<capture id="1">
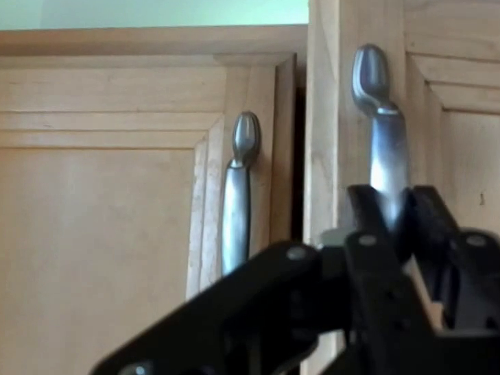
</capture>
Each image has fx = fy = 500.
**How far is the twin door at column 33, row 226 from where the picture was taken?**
30.4 centimetres

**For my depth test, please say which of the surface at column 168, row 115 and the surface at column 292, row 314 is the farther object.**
the surface at column 168, row 115

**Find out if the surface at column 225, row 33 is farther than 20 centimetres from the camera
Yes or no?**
yes

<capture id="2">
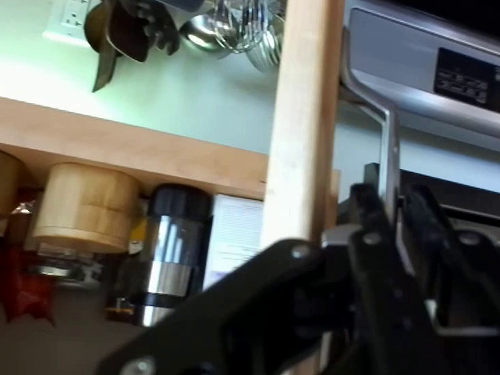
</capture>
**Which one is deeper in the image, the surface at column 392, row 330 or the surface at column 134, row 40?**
the surface at column 134, row 40

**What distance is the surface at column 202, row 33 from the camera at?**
72.7 centimetres

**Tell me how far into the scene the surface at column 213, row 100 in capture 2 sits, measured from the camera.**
84.7 centimetres

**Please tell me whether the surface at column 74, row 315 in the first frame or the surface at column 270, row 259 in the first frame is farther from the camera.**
the surface at column 74, row 315 in the first frame

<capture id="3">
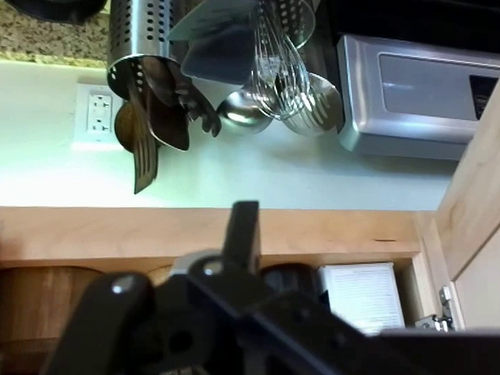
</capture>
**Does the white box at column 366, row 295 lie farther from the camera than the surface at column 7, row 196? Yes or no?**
no

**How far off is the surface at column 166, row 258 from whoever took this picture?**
39.6 centimetres

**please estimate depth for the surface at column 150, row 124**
64.5 centimetres

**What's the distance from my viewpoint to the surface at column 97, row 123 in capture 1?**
30.1 centimetres

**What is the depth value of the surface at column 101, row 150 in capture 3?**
76.8 centimetres

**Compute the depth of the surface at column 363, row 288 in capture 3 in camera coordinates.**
46.0 centimetres

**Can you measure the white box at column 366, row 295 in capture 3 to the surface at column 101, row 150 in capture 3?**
47.4 centimetres

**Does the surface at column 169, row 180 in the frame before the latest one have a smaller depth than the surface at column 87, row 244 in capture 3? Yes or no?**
no

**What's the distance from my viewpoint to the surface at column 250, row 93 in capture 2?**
86.9 centimetres

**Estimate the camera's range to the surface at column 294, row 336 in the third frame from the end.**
12.2 centimetres

